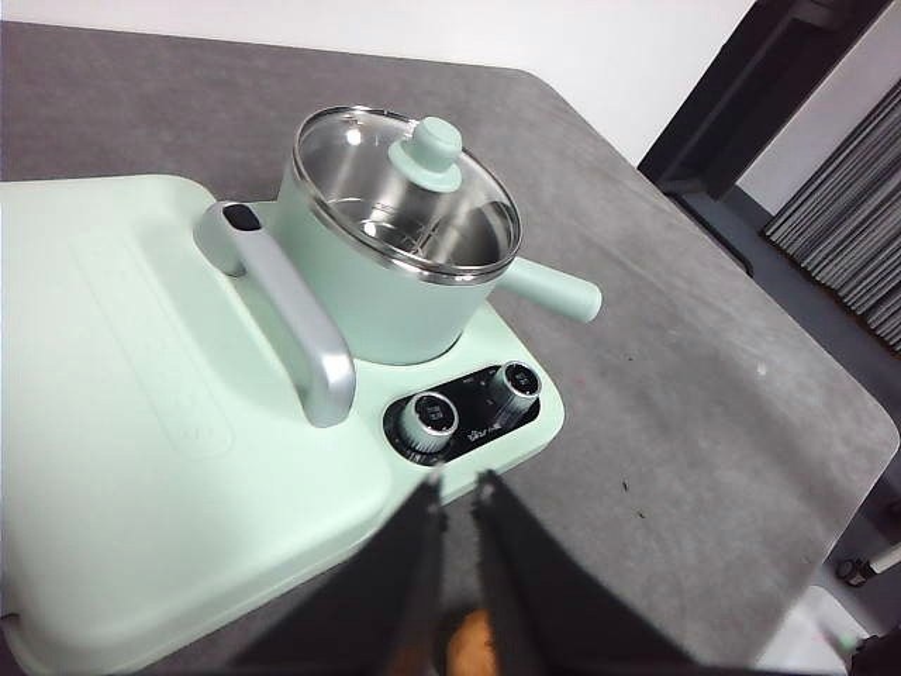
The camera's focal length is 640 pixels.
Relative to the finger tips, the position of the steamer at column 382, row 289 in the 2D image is higher.
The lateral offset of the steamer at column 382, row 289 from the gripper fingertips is 5 centimetres left.
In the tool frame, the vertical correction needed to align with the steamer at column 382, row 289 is 3 centimetres down.
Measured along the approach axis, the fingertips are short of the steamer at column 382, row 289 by 25 centimetres.
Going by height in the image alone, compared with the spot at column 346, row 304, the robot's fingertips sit lower.
